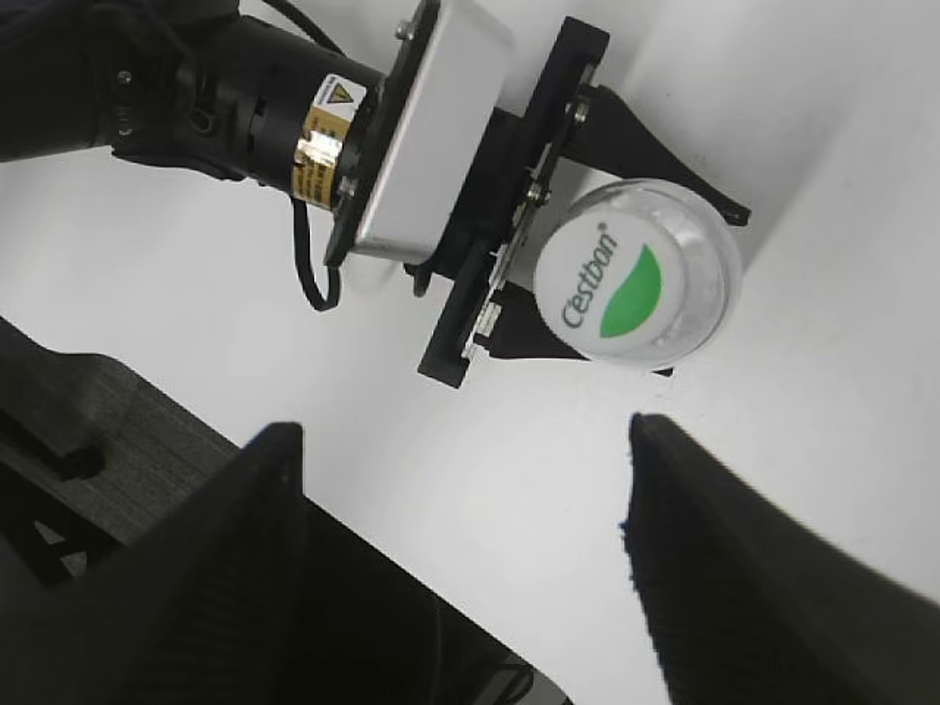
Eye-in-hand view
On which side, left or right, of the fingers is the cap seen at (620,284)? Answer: right
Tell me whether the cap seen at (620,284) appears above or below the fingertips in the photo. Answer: above
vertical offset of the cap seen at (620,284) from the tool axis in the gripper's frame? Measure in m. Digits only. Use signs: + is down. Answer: -0.02
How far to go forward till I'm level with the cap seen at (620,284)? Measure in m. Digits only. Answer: 0.04
